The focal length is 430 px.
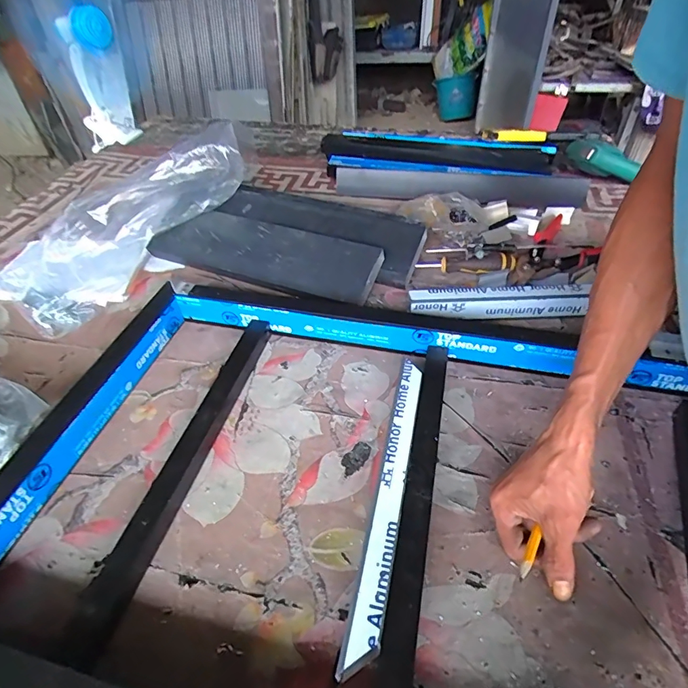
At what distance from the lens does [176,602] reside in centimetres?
35.5

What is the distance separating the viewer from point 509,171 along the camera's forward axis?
0.837 m

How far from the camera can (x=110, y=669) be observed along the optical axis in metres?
0.317

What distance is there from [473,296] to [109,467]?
18.56 inches

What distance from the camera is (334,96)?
2.419 metres

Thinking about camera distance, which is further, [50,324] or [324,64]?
[324,64]

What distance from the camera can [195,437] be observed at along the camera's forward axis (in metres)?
0.436

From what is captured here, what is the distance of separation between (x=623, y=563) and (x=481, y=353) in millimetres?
239

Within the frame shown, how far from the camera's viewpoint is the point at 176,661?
325 mm

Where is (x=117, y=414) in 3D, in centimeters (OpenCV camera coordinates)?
(-26.1, 8.2, 49.5)

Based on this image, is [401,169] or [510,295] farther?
[401,169]

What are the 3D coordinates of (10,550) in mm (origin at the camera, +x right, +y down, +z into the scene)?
(-301, 187, 387)

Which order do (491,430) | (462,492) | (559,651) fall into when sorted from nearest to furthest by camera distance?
(559,651) < (462,492) < (491,430)

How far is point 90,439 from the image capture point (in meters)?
0.461

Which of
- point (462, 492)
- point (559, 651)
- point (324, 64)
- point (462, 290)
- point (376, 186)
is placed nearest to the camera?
point (559, 651)

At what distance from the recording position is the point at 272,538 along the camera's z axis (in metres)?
0.389

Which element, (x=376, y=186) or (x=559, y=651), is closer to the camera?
(x=559, y=651)

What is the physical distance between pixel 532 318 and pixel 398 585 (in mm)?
387

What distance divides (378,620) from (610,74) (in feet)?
8.941

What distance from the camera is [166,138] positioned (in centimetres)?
108.4

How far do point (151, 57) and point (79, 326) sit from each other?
6.788 feet

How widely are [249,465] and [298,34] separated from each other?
7.726 feet

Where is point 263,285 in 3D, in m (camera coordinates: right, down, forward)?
(-0.117, -0.085, 0.624)
